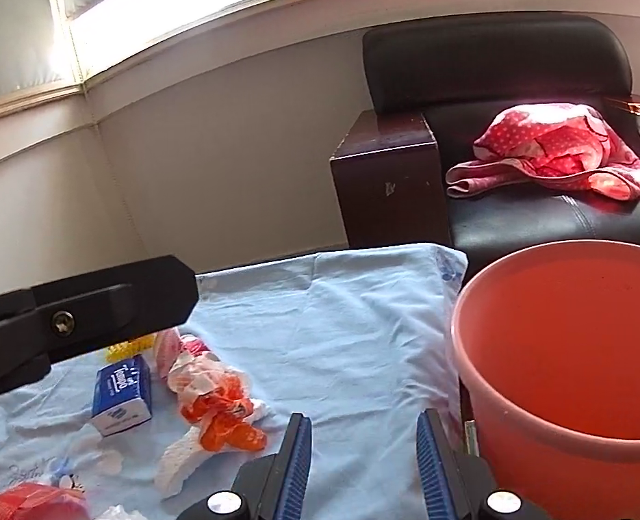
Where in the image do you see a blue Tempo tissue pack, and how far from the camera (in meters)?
(123, 395), 0.321 meters

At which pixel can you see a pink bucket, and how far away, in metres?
(601,357), 0.319 metres

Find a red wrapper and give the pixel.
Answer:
(19, 514)

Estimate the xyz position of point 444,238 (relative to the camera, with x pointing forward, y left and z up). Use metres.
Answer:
(0.714, -0.215, 0.040)

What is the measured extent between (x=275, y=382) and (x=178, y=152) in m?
1.300

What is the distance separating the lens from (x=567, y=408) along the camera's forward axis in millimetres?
333

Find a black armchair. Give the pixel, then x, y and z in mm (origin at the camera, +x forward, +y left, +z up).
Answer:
[539,138], at (844, -489, 293)

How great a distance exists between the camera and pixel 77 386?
0.401 m

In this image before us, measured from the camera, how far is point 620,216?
0.677 metres

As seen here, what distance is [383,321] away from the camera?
0.358 meters

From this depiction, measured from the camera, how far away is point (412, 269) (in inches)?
16.22

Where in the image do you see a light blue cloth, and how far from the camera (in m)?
(354, 330), 0.362 m

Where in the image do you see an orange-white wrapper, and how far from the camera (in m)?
(218,405), 0.246 m

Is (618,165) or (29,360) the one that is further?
(618,165)

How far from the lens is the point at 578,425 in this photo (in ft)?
1.068

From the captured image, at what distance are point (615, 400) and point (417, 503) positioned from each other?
0.263m

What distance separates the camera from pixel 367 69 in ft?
3.682

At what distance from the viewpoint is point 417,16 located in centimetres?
112.7

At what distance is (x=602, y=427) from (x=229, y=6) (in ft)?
4.975

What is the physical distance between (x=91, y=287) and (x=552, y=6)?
148.5 cm

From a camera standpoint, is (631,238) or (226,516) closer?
(226,516)

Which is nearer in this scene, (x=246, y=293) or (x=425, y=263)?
(x=425, y=263)

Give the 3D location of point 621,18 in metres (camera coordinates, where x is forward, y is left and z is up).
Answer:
(1.013, -0.998, 0.899)
